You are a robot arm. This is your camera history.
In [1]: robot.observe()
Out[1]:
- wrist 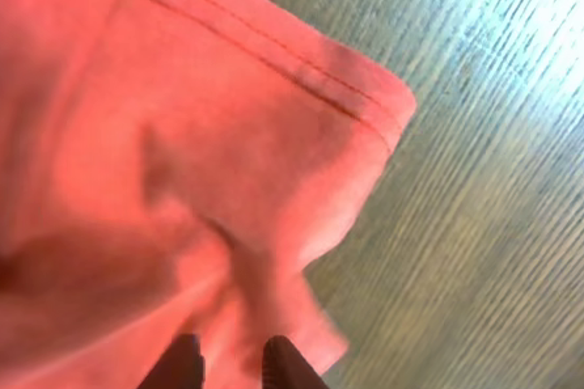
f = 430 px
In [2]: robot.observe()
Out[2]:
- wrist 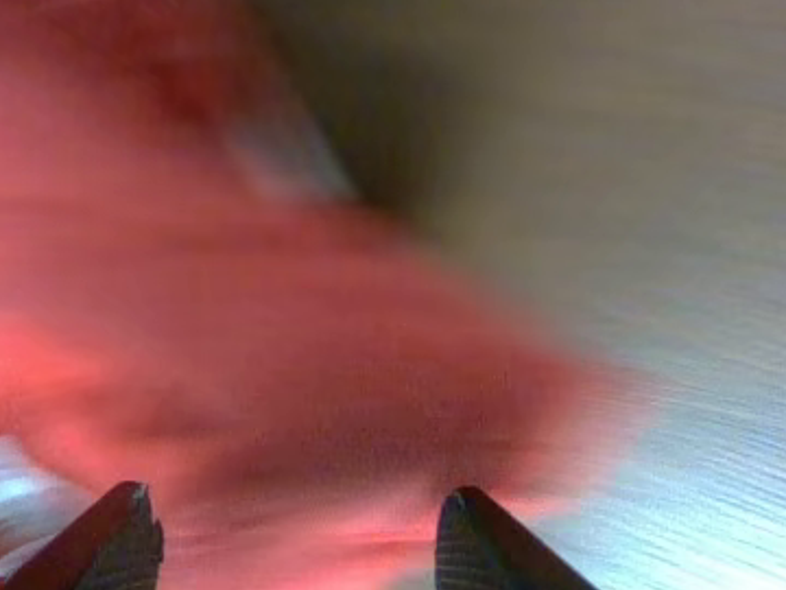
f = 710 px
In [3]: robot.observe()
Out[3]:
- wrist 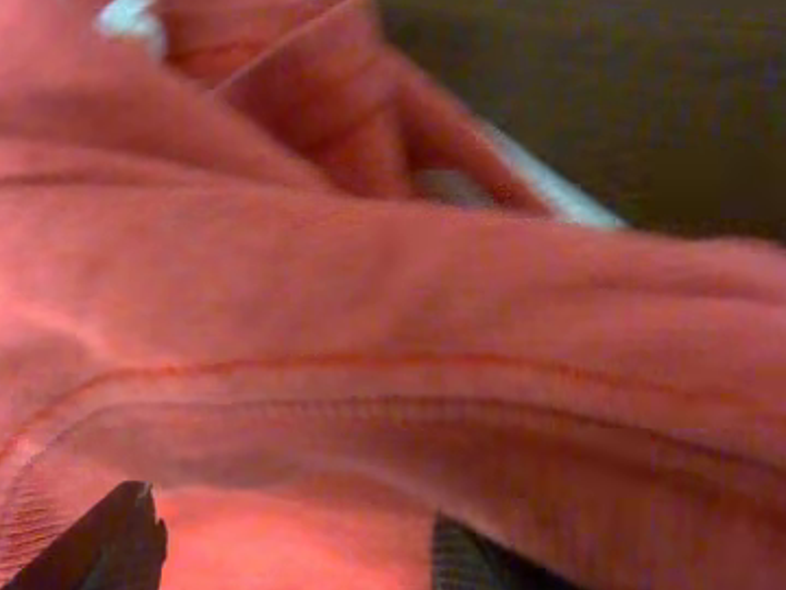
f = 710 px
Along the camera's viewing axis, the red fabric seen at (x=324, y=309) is 3 inches out.
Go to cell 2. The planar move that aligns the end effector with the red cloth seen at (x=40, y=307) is 2 inches left and 0 inches up.
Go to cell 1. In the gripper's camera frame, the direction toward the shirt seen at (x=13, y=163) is up.
